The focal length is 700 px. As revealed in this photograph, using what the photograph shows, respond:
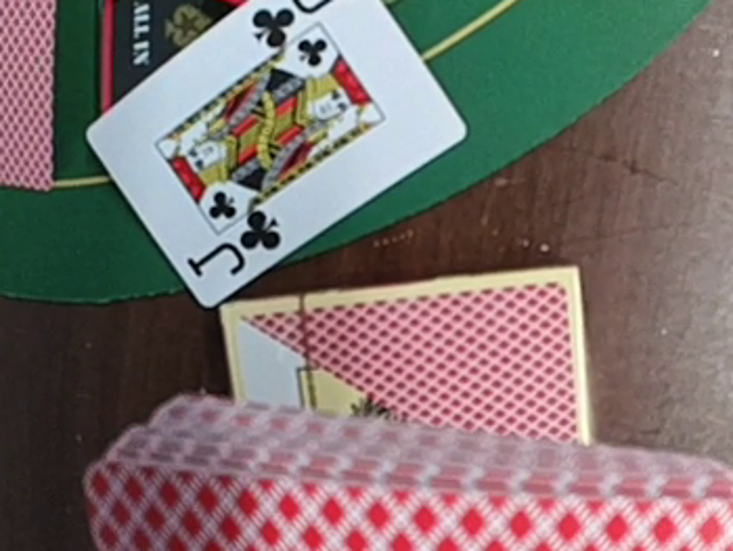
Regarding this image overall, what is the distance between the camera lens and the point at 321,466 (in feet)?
0.194

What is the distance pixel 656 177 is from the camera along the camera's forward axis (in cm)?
17.6

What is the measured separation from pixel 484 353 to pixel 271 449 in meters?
0.111

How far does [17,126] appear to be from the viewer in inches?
7.78

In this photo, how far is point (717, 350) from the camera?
175 mm

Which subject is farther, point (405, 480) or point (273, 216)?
point (273, 216)

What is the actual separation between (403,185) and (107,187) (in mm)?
89

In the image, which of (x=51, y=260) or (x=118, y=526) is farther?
(x=51, y=260)

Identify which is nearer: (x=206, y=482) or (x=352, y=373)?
(x=206, y=482)

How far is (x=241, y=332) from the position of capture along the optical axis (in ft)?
0.585

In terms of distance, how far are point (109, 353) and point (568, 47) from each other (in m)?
0.161

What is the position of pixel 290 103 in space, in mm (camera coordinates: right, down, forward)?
(-20, -46, 183)

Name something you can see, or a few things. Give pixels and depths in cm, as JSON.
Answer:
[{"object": "red triangle", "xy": [151, 21], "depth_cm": 18.5}, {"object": "card box", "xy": [409, 353], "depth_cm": 17.0}]

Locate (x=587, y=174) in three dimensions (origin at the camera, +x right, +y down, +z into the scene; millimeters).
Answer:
(58, -27, 179)

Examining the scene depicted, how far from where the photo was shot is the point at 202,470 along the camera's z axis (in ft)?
0.192

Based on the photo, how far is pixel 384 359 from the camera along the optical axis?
0.562ft

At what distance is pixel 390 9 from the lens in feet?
0.601

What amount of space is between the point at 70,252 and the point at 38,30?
69 millimetres
